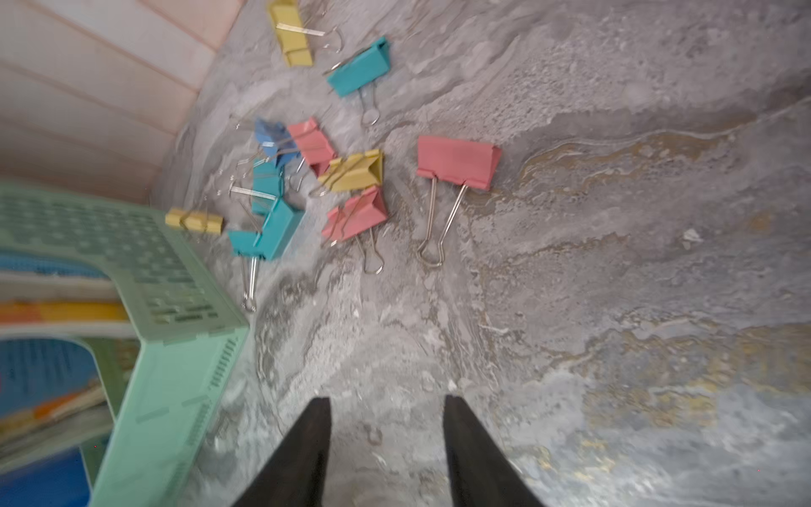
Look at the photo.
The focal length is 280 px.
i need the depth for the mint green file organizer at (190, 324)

Approximately 26.0 centimetres.

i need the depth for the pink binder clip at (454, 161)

Approximately 18.4 centimetres.

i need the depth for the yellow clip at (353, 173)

Approximately 22.3 centimetres.

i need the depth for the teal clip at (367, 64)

Approximately 22.4 centimetres.

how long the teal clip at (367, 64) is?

Approximately 5.3 centimetres.

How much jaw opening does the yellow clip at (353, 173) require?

Approximately 2.7 centimetres.

